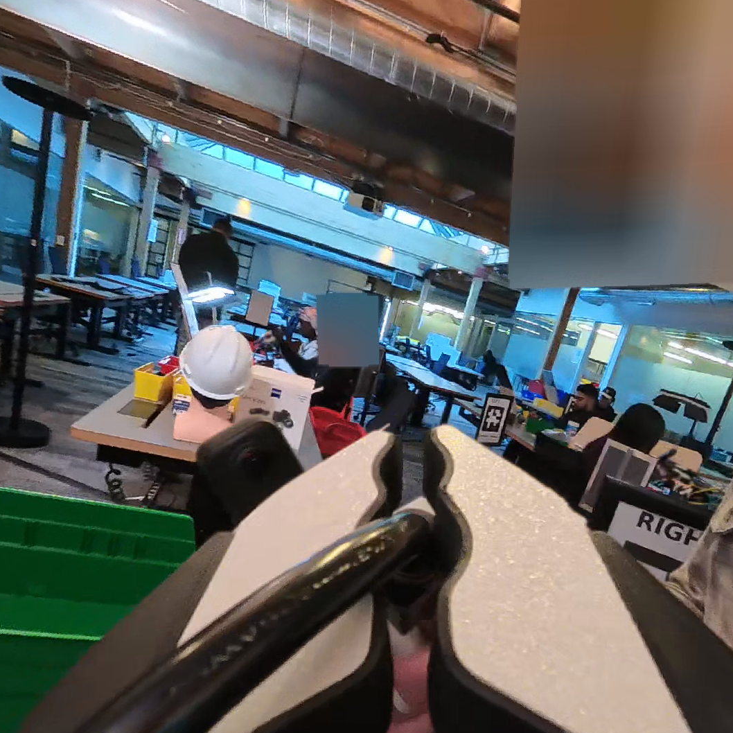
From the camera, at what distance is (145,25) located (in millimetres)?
4036

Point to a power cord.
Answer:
(253, 630)

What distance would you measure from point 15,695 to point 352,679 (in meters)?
0.394

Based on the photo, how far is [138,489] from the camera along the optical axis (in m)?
2.943

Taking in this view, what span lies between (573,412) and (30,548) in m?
4.395

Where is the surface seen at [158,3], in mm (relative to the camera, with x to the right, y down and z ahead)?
(-1194, -2037, 4003)

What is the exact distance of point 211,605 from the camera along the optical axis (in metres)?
0.076

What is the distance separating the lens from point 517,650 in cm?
6.5

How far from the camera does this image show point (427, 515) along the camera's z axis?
97mm

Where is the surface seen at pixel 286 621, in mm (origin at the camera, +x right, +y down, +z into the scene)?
(-10, 32, 64)

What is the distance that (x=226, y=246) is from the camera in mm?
3486

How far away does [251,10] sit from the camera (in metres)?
3.613

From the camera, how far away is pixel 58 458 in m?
3.468
